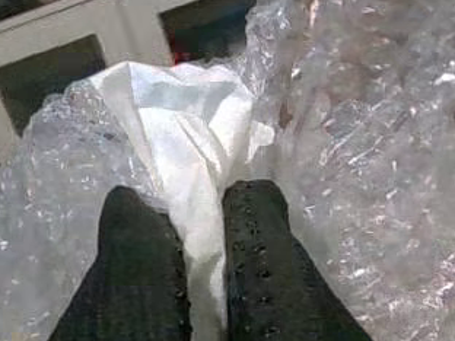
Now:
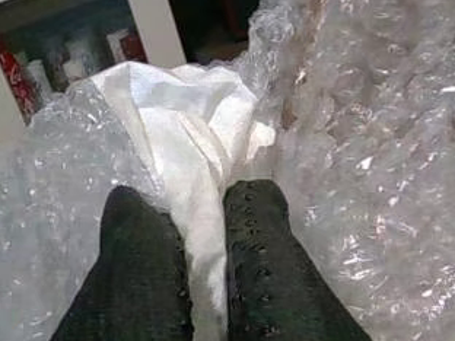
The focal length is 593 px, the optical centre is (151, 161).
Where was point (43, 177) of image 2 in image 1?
moved
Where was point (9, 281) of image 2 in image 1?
moved
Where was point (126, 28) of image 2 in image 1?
hidden
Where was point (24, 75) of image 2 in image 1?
hidden
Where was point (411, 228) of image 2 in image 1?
moved
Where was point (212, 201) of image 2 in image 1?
moved
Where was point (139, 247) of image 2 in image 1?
on the gripper
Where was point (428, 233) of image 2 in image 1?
moved
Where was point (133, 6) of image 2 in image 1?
hidden
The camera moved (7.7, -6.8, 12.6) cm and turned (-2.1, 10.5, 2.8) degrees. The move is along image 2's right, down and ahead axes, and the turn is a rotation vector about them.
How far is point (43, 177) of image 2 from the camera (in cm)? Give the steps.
Match in image 1: it moved, so can't triangulate
Estimated depth ≈ 12.7 cm
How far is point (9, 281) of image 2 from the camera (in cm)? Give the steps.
Match in image 1: it moved, so can't triangulate
Estimated depth ≈ 13.0 cm
